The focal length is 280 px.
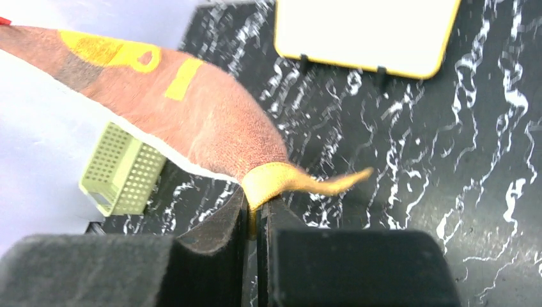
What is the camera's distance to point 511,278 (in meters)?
0.304

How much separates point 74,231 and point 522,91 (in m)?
1.009

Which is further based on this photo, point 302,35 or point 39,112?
point 39,112

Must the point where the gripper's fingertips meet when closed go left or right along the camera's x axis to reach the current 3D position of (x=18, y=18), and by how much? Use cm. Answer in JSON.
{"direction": "left", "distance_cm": 50.4}

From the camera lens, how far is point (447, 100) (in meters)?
0.389

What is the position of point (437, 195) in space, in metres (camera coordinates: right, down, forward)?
(0.220, 0.052, 0.363)

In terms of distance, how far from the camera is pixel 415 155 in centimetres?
39.1

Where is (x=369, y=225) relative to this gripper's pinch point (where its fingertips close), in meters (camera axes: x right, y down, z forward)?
(0.149, 0.083, 0.250)

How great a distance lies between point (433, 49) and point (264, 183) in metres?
0.365

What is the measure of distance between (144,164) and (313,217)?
0.428 m

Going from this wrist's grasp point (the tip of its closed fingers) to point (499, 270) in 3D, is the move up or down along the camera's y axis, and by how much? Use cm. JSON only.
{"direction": "down", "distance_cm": 11.3}

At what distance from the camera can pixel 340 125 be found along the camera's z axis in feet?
1.531

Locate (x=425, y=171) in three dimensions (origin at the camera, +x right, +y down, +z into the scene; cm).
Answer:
(21.2, 2.1, 37.9)

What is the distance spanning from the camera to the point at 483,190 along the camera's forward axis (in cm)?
33.9

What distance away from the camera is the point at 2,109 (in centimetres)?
58.1

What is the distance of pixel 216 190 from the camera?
57.6cm

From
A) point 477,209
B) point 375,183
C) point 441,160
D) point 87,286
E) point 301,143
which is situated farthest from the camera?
point 301,143

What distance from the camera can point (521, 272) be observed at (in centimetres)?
30.2

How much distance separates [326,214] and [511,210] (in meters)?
0.228

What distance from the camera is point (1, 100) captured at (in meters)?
0.576

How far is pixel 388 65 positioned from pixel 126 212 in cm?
63.2

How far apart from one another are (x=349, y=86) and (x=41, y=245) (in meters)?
0.492

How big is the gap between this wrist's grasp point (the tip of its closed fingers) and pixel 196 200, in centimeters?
48.2

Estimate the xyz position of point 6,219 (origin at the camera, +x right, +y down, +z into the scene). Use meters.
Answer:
(-0.620, 0.147, 0.643)

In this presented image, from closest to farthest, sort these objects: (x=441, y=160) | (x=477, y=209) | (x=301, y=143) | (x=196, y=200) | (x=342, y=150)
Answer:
(x=477, y=209)
(x=441, y=160)
(x=342, y=150)
(x=301, y=143)
(x=196, y=200)

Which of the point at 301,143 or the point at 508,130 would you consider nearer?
the point at 508,130

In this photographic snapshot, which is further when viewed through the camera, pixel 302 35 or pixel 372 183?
pixel 302 35
